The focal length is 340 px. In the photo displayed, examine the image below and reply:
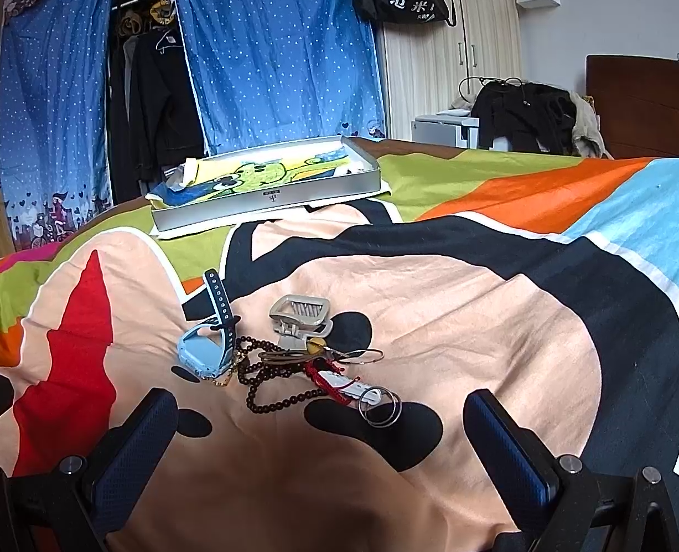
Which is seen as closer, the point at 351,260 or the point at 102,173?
the point at 351,260

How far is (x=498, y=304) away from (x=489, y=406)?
0.649 ft

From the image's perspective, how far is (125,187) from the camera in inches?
42.23

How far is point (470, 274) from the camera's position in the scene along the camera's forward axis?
0.328 m

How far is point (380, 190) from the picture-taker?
500 millimetres

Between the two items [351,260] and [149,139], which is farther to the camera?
[149,139]

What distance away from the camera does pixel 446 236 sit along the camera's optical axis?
0.395 metres

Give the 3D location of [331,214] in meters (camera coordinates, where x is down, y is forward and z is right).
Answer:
(-0.088, 0.481, -0.011)

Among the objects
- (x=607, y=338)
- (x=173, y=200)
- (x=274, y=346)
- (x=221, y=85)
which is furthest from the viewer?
(x=221, y=85)

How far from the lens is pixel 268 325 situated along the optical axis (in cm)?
35.8

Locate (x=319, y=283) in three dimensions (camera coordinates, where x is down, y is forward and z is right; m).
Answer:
(0.009, 0.374, -0.023)

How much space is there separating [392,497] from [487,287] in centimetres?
22.2

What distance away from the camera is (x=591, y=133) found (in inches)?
28.53

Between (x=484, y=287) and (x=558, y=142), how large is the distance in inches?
31.68

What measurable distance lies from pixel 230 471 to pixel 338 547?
85 millimetres

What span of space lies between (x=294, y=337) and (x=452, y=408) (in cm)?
16.7

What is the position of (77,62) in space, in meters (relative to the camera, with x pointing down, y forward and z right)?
(-0.817, 0.785, -0.946)

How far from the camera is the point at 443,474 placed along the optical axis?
182mm

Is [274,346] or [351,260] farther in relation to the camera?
[351,260]

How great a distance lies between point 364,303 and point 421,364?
4.11 inches

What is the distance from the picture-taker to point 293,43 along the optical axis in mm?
988

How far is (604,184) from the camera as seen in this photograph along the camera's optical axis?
1.043ft

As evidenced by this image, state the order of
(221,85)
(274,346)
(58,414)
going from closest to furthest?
1. (58,414)
2. (274,346)
3. (221,85)
